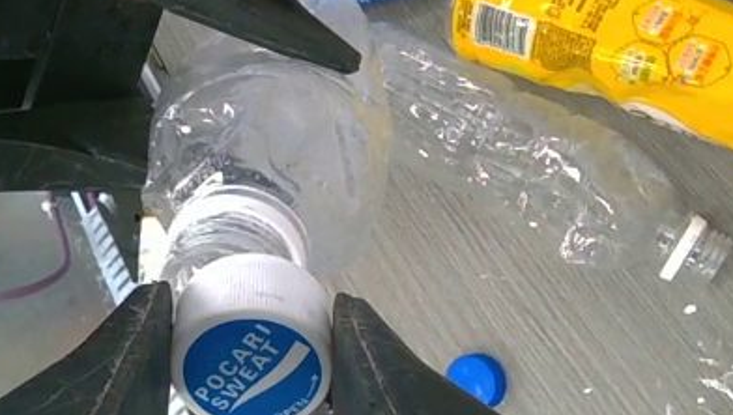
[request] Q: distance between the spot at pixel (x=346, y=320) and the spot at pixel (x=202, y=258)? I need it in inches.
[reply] Around 1.7 in.
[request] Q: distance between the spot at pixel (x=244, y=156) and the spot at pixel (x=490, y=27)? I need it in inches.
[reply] Around 8.6 in.
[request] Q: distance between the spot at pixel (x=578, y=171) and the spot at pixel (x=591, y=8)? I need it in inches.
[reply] Around 2.8 in.
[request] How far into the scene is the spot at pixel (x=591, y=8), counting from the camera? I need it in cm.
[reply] Around 35.6 cm.
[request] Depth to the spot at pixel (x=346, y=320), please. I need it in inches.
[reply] Around 4.8 in.
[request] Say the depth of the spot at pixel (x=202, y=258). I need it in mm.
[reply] Around 154 mm.
